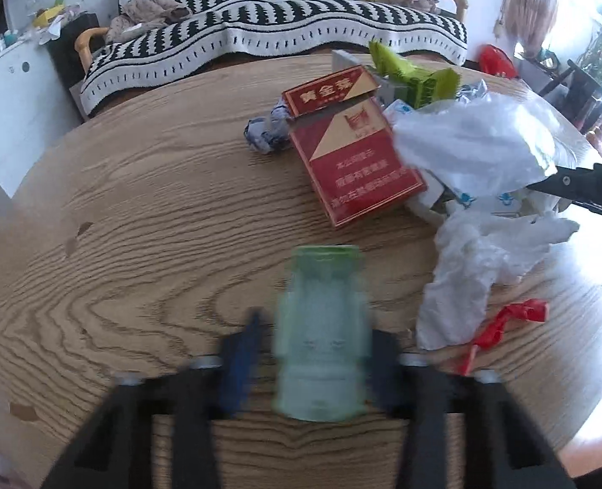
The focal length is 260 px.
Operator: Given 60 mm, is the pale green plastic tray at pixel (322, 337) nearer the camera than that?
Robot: no
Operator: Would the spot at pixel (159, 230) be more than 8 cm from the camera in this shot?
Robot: yes
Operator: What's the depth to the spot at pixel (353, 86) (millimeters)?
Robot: The spot at pixel (353, 86) sits about 132 mm away.
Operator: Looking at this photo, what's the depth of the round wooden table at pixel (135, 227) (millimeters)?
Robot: It's about 168 mm away.
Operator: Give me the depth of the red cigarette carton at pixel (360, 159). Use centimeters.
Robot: 13.3 cm or so.
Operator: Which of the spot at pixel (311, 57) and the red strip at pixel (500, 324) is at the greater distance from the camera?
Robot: The spot at pixel (311, 57) is the farther one.
